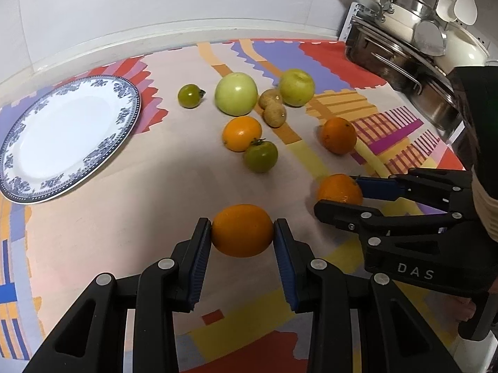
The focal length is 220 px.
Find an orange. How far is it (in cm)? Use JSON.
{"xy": [243, 228], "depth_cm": 10.9}
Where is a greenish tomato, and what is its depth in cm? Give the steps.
Position in the image: (261, 155)
Edges: (251, 170), (271, 142)
Size in pixels = sqrt((271 - 251)^2 + (170 - 142)^2) = 34 px
Real size ≈ 3.0 cm
Distance = focal length * real size / size in pixels = 220 * 3.0 / 34 = 19.4 cm
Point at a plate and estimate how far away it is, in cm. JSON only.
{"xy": [74, 127], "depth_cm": 19.4}
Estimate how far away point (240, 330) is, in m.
0.112
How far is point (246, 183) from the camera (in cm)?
18.6
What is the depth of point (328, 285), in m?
0.063
